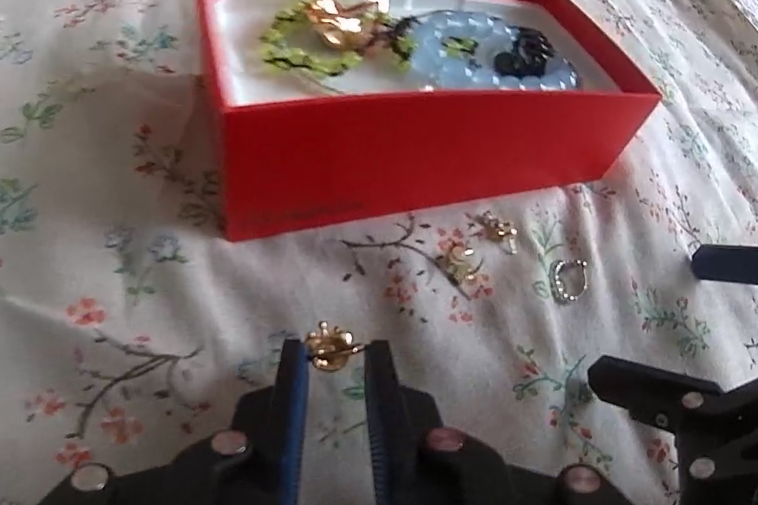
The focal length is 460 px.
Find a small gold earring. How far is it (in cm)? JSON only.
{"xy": [329, 345], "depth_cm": 13.3}
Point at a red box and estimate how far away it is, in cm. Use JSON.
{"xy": [308, 161], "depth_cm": 12.7}
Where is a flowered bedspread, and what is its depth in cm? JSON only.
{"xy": [4, 281], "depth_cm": 12.2}
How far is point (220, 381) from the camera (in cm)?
12.5
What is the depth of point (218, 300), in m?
0.137
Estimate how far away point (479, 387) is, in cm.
13.7
